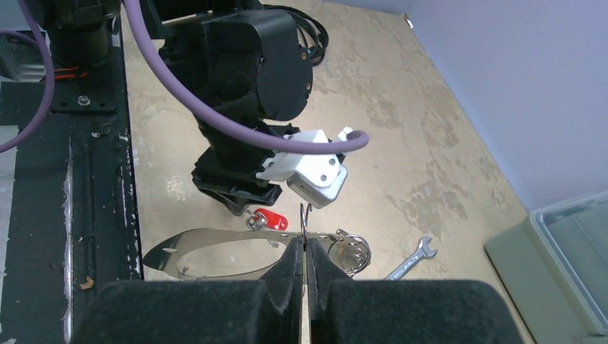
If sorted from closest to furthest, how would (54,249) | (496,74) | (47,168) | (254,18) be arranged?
1. (254,18)
2. (54,249)
3. (47,168)
4. (496,74)

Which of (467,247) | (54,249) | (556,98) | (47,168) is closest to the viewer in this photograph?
(54,249)

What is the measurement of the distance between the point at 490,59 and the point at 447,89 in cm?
10.9

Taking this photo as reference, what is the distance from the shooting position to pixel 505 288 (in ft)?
1.692

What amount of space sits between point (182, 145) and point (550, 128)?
68.6 cm

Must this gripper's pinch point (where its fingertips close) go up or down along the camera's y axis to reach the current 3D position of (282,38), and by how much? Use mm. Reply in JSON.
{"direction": "up", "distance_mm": 113}

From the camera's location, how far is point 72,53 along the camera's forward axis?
391 millimetres

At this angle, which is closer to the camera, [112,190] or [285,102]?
[285,102]

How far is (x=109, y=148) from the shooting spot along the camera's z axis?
386mm

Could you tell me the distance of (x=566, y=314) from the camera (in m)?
0.429

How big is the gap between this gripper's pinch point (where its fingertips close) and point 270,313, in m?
0.105

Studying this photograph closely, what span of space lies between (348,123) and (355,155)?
69 millimetres

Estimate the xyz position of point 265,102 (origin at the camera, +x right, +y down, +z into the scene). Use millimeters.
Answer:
(-28, -47, 199)

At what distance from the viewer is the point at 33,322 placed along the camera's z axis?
27.9 centimetres

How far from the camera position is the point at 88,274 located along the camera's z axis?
31.3 centimetres

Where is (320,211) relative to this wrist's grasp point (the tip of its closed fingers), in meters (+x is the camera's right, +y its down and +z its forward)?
(0.018, 0.026, 0.309)

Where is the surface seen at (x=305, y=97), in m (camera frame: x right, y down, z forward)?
(-0.003, -0.056, 0.224)

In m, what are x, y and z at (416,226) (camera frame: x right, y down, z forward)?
(0.175, 0.082, 0.511)

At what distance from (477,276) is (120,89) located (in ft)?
2.015

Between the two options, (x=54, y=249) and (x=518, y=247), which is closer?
(x=54, y=249)

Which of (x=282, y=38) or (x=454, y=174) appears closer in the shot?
(x=282, y=38)

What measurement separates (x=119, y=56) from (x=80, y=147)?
0.166 m

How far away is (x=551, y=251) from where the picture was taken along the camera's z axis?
1.421 feet

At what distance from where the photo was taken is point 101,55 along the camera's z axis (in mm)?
416

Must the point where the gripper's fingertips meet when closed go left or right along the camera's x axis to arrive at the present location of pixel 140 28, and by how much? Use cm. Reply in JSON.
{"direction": "left", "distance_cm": 9.0}

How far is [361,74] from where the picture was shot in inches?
26.19

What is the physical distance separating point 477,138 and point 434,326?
30.84 inches
